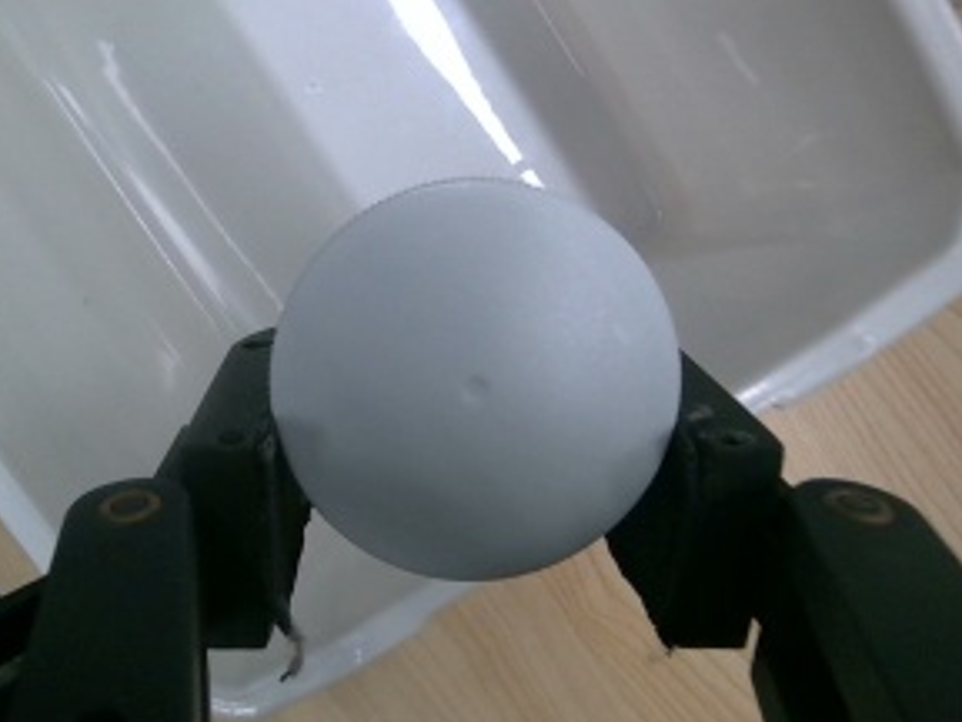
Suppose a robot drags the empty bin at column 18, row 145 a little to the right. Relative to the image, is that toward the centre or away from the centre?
Toward the centre
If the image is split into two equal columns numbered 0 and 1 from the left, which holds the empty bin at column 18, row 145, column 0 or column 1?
Column 0
